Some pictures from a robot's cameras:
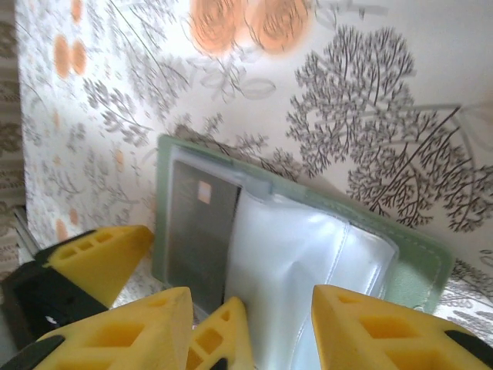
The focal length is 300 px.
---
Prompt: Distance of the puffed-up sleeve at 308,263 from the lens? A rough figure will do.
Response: 13 cm.

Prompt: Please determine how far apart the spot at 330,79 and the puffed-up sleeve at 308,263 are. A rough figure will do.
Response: 8 cm.

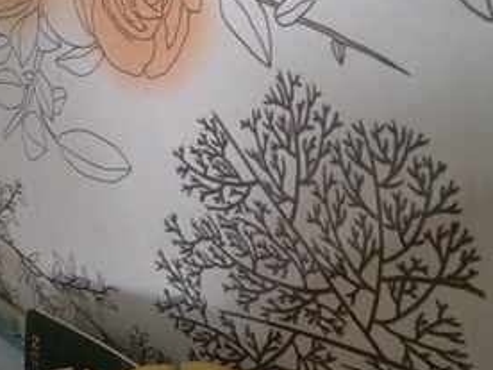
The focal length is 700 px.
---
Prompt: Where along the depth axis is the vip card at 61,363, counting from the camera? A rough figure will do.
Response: 12 cm.

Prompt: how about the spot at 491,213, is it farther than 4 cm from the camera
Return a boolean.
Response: True

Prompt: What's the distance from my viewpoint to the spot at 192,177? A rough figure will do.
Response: 10 cm.

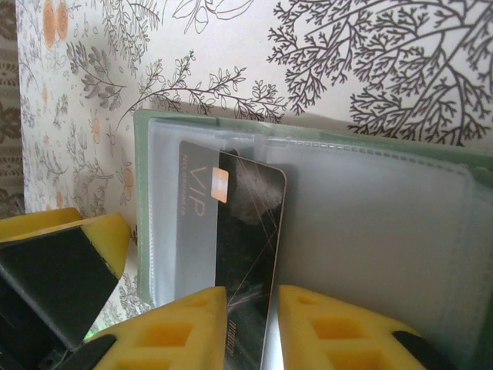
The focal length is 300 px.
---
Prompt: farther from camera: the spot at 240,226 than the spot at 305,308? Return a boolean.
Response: True

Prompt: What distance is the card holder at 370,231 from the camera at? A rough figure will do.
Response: 7 cm.

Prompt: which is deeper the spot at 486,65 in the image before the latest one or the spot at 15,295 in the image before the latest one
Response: The spot at 15,295 in the image before the latest one.

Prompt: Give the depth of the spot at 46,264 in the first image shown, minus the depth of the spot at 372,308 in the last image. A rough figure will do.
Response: 10 cm.

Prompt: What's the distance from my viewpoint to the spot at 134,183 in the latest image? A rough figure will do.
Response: 18 cm.

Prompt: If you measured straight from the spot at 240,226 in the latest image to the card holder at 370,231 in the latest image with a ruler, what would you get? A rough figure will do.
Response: 4 cm.

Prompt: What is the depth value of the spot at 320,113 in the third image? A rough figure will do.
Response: 9 cm.

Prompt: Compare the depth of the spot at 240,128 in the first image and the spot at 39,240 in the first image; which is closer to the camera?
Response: The spot at 240,128 in the first image.

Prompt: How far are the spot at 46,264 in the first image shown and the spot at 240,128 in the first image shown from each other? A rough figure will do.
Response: 14 cm.

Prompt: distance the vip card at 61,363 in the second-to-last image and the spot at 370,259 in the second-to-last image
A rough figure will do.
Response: 6 cm.

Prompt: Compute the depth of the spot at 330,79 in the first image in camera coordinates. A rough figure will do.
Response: 12 cm.

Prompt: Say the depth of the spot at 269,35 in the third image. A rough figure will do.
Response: 10 cm.

